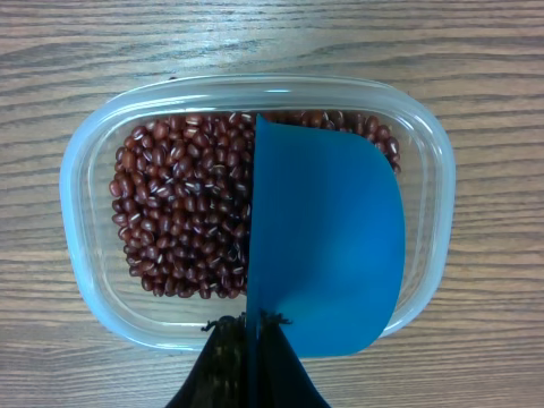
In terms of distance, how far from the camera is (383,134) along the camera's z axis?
0.169 meters

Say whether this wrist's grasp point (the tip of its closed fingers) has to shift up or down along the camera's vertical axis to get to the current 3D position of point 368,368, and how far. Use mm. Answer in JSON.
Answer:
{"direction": "down", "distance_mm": 85}

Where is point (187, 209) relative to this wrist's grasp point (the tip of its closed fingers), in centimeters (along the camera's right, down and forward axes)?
(-3.5, -3.2, 7.3)

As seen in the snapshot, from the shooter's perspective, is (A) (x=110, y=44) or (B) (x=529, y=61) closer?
(A) (x=110, y=44)

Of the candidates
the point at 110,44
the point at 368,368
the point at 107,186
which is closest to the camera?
the point at 107,186

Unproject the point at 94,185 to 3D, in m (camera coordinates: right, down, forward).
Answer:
(-0.074, -0.008, 0.150)

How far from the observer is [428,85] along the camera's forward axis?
0.211 meters

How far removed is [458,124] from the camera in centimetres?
22.0

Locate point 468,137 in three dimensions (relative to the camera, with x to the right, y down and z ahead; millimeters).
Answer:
(117, -40, 223)

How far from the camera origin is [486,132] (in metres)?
0.223

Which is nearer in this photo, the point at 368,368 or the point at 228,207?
the point at 228,207

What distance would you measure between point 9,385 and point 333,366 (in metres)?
0.230

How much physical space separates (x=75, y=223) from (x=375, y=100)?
0.423 feet

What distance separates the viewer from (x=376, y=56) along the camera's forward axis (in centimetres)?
20.5

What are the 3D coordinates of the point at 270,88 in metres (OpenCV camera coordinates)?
(-0.001, -0.044, 0.140)

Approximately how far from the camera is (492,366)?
0.277 metres

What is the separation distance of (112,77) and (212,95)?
92mm

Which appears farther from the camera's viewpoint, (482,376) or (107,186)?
(482,376)

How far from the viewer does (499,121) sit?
0.221 meters

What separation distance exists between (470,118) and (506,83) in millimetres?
27

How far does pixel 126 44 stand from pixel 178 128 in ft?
0.226

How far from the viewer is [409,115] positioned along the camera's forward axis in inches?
5.66

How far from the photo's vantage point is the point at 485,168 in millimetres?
229

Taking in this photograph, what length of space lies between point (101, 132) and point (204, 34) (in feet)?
0.296

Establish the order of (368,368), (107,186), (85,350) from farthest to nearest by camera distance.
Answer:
(368,368) > (85,350) > (107,186)

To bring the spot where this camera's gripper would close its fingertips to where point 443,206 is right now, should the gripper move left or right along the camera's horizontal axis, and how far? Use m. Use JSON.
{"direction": "right", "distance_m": 0.075}

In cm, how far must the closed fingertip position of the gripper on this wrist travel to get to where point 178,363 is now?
18.8
